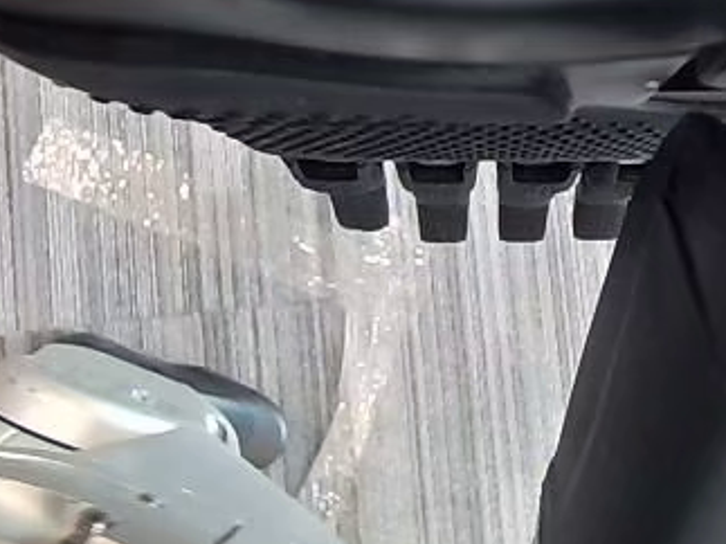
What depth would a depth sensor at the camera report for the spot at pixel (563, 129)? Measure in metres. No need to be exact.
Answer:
0.07
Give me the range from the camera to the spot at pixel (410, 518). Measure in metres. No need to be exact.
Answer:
0.63
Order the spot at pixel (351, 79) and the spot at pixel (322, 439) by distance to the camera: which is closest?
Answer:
spot at pixel (351, 79)
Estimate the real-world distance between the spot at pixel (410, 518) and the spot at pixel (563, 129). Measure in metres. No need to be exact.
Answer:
0.60
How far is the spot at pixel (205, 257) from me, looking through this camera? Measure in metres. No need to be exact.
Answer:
0.59
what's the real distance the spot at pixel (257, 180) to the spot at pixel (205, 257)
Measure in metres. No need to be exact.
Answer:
0.08
